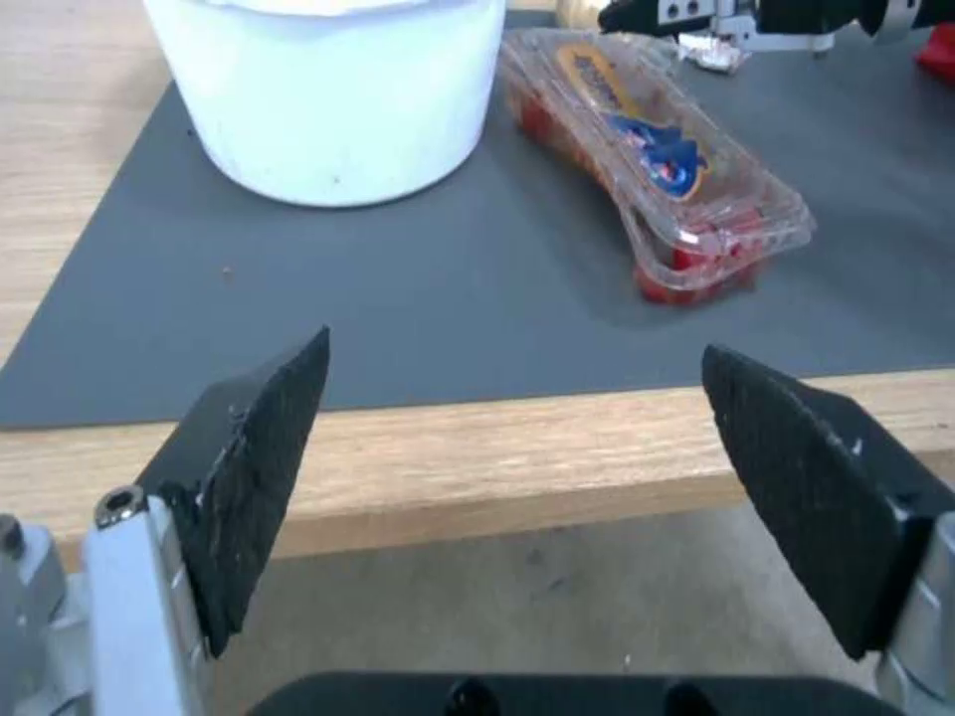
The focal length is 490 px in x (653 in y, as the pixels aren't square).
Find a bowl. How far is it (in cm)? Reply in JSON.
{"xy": [338, 98], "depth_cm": 22.6}
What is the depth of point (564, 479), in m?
0.187
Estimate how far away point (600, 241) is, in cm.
26.9
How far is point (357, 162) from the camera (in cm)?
25.0
